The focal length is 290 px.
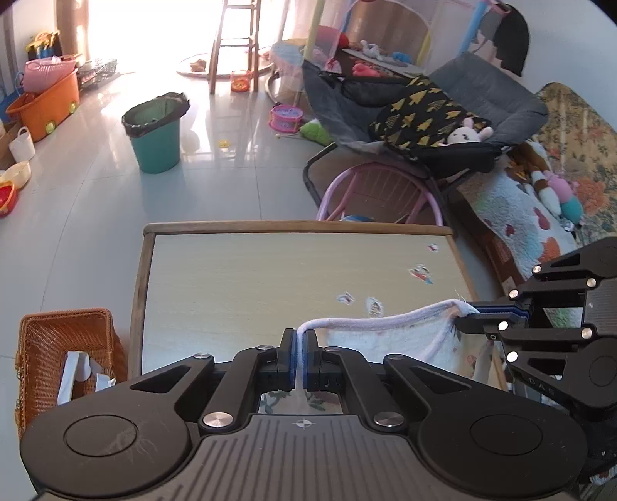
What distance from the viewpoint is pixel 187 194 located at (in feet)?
3.35

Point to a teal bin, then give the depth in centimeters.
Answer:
(156,133), 88.8 centimeters

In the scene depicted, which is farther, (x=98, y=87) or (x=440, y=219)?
(x=98, y=87)

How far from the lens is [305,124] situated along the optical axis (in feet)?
4.29

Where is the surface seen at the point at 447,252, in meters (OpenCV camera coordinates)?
(0.244, -0.025, 0.455)

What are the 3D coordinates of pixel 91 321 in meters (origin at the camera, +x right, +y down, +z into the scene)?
(-0.515, 0.130, 0.553)

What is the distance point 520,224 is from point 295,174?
0.92 m

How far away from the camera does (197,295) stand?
13.06 inches

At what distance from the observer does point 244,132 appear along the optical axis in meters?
1.31

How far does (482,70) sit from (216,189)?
1.19 metres

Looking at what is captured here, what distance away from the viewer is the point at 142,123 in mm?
944

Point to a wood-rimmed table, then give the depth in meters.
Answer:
(270, 266), 0.374 meters

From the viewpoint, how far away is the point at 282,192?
3.650 ft

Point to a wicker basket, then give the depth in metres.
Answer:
[65,346], 0.586 metres

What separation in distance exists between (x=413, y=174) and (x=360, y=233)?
381 millimetres

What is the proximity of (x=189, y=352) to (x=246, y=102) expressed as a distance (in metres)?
1.65

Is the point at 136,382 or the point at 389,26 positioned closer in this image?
the point at 136,382

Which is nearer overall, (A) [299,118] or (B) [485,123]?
(B) [485,123]

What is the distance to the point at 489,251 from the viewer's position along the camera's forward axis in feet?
3.77

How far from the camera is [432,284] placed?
41.0cm
